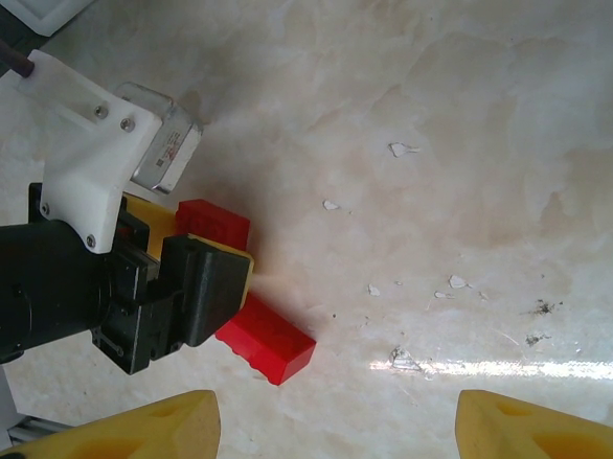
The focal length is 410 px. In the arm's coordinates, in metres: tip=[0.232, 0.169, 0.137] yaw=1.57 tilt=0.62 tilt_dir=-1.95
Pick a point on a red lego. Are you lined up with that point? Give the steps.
Red lego: at (258, 335)
Spot straight below the gripper: (482, 275)
Offset right in the picture ≈ -0.124 m
Offset up in the picture ≈ -0.050 m
Picture right, in the arm's axes = (cos(yaw), sin(yaw)) = (cos(1.57), sin(1.57)) = (0.001, 1.000)
Picture up, in the arm's axes = (-sin(yaw), cos(yaw)) = (-1.000, 0.001)
Move = offset right × picture right + offset up × picture up = -0.124 × (0.001, 1.000) + (-0.050) × (-1.000, 0.001) = (0.050, -0.124) m
Goal = tip + move = (0.232, 0.169) + (0.050, -0.124) = (0.282, 0.045) m
Length of the move = √(0.050² + (-0.124)²) = 0.134 m
Lined up (within 0.02 m)? 0.134 ≥ 0.02, so no
